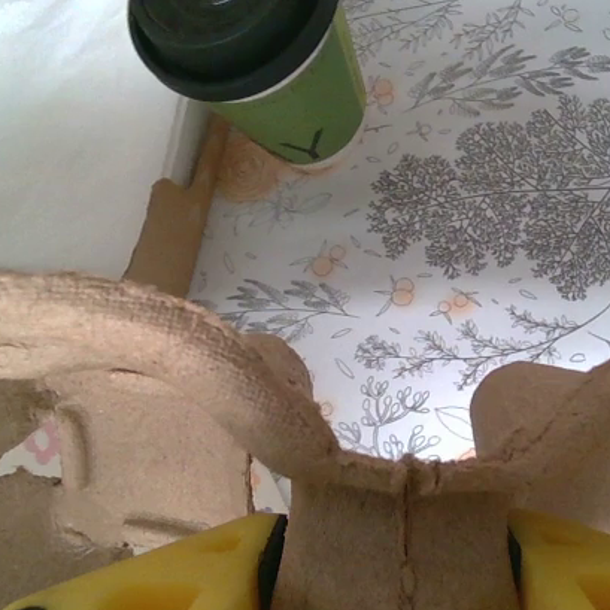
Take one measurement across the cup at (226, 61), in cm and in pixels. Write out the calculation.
Actual size ≈ 9.3 cm
Endpoints: (143, 61), (355, 61)
Size in the image = 355 - 143 = 212 px
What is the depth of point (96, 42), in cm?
32.4
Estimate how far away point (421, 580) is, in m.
0.070
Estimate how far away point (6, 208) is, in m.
0.315
